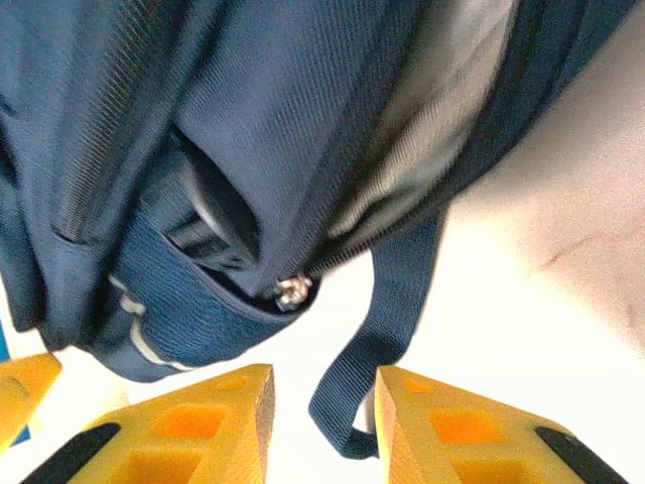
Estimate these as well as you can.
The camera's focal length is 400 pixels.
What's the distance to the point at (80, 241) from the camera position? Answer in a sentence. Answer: The distance between the camera and the point at (80, 241) comes out to 14.6 cm.
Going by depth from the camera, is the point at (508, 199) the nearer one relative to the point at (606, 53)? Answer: nope
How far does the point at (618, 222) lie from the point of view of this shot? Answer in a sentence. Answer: In camera coordinates, the point at (618, 222) has a depth of 8.8 cm.
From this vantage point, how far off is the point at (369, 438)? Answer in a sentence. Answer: The point at (369, 438) sits 15.7 cm from the camera.
